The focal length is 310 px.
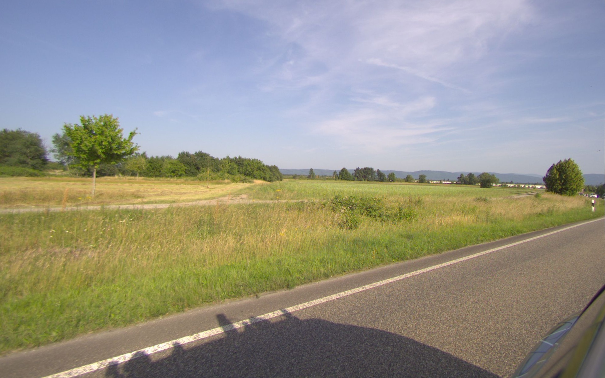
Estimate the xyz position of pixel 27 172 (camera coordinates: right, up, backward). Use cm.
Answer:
(-5285, 244, -6109)

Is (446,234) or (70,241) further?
(446,234)

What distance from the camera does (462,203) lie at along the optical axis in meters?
22.4

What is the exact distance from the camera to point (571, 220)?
49.4 ft

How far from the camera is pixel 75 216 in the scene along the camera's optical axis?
855 centimetres

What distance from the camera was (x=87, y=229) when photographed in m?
7.80

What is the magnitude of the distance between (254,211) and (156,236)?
13.4 feet

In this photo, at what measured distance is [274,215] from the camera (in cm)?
1177

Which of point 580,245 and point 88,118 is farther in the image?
point 88,118

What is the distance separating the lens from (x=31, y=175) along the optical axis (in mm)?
62031

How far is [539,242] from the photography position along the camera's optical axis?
8.99 metres

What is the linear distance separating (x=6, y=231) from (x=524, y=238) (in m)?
13.9

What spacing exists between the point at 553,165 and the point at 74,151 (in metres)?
74.1

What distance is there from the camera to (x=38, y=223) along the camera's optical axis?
7.70 meters

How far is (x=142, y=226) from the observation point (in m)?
8.56

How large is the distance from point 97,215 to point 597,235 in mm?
15883

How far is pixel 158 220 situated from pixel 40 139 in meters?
83.4

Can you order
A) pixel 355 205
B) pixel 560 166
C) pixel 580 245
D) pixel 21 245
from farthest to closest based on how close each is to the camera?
pixel 560 166 → pixel 355 205 → pixel 580 245 → pixel 21 245

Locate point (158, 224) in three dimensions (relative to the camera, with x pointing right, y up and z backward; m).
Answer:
(-3.91, -1.06, -8.73)

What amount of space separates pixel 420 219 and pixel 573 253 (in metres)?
6.42

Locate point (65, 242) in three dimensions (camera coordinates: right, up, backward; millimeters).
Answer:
(-5307, -1256, -7108)

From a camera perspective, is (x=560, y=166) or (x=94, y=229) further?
(x=560, y=166)

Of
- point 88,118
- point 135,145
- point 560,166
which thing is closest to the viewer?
point 88,118
